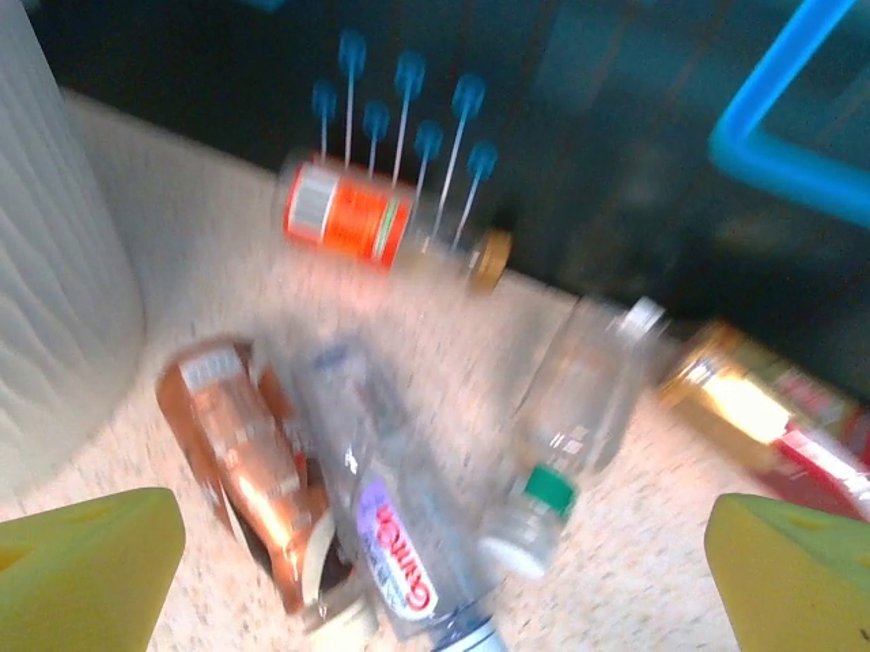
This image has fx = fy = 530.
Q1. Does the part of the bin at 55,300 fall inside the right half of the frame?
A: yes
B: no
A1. B

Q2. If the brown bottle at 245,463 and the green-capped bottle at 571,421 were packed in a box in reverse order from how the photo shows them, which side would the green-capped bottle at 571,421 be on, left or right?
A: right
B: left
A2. B

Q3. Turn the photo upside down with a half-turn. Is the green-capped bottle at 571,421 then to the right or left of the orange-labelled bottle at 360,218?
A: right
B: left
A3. B

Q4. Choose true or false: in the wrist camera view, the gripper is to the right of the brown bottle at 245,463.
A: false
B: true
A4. B

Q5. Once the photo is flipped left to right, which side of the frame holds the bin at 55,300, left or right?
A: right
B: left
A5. A

